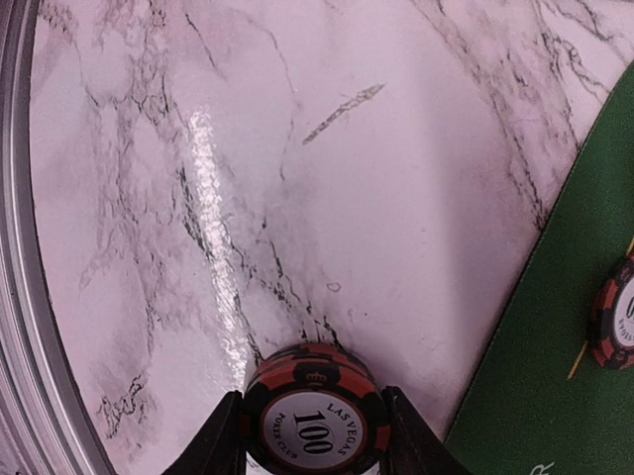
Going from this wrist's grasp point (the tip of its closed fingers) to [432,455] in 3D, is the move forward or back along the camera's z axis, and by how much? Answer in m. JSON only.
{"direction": "back", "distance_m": 0.035}

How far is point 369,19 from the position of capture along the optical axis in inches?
3.48

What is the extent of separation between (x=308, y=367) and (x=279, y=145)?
60 mm

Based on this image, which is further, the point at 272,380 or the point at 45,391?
the point at 45,391

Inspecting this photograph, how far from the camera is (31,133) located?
103 millimetres

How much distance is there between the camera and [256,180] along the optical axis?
9.5 cm

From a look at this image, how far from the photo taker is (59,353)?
108mm

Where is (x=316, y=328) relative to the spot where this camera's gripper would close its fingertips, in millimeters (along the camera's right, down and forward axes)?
(1, -25, 2)

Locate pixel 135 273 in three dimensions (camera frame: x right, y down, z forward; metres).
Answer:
(-0.056, 0.013, 0.101)

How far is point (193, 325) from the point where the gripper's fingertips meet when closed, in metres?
0.044

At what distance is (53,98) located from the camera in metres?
0.101

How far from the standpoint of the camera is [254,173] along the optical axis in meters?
0.095

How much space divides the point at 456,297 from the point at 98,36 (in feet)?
0.507

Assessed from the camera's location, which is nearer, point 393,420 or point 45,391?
point 393,420

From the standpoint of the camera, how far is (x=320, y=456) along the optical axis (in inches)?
3.08

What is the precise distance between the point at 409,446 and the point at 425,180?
2.69 inches

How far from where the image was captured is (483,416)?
9.0 centimetres

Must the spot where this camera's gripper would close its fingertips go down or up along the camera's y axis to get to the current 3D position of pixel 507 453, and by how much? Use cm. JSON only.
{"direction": "down", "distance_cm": 2.6}

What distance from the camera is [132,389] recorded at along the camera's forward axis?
0.104 meters

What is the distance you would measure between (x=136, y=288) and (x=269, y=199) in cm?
5.3

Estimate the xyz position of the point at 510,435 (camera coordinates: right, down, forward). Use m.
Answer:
(0.069, 0.069, 0.089)

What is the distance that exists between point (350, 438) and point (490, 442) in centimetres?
5.6

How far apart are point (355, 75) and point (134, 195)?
7.7 cm

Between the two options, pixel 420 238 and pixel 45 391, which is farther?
pixel 45 391

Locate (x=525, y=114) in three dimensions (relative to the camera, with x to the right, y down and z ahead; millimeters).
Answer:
(66, -37, 85)
